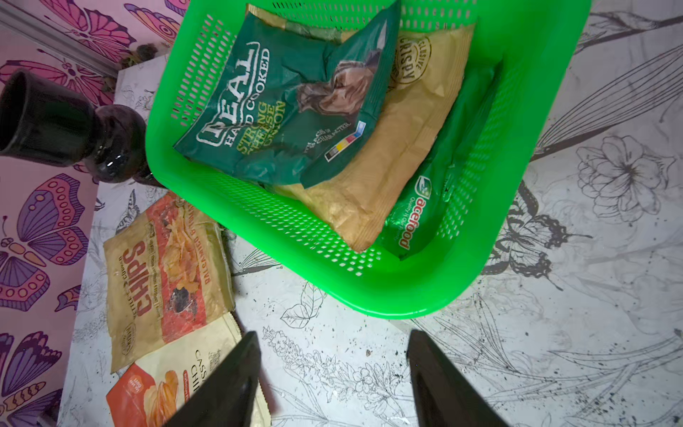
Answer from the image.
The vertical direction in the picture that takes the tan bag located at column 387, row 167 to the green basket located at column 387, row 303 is down.
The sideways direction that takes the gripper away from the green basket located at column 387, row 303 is left.
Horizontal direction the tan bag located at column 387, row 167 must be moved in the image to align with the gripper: left.
